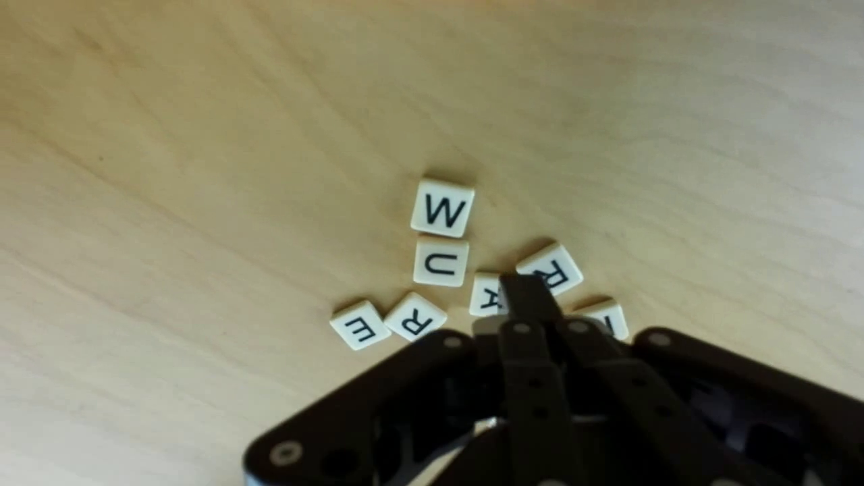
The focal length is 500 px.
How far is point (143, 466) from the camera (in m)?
0.253
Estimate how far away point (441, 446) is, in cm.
11.8
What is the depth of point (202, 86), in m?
0.150
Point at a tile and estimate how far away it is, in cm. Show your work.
Pixel: (442, 203)
Opposite edges: (415, 203), (468, 214)
Span in pixels = sqrt((468 - 415)**2 + (214 - 203)**2) = 54 px
Real span ~ 1.8 cm
Distance = focal length * real span / span in pixels = 500 * 1.8 / 54 = 16.7 cm
